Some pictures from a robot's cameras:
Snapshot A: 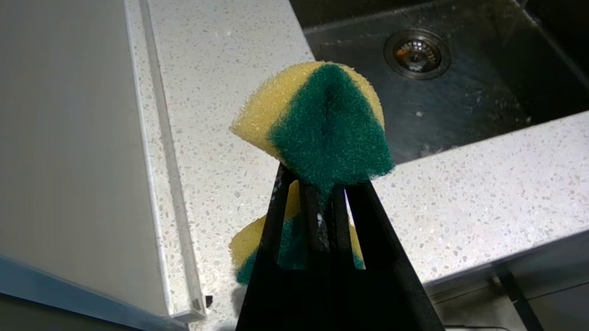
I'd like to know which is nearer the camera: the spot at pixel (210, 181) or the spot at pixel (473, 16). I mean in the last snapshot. The spot at pixel (210, 181)
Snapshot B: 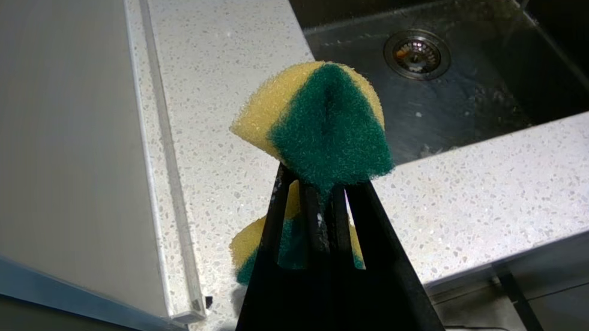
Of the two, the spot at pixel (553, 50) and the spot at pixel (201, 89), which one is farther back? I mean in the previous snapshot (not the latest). The spot at pixel (553, 50)
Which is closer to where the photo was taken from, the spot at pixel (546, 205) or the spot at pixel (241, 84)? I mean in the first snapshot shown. The spot at pixel (546, 205)
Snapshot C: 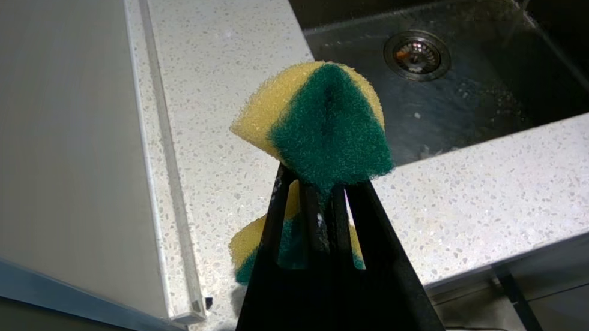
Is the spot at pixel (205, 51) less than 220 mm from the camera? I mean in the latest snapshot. No
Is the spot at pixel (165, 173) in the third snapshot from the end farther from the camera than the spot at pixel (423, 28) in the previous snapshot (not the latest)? No
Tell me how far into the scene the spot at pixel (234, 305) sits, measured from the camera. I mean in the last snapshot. About 285 mm
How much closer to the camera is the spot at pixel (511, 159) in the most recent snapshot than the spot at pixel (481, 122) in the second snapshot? 271 mm
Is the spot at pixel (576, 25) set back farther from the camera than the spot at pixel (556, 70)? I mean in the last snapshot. No
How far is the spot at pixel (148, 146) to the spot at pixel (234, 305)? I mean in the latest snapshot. About 157 mm
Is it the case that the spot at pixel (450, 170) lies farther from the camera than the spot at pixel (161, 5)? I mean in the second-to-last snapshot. No
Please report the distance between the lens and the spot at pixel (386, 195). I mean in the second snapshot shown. About 321 mm
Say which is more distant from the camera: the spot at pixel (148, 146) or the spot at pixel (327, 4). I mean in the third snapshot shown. The spot at pixel (327, 4)
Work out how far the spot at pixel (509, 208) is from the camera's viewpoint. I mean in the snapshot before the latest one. About 318 mm
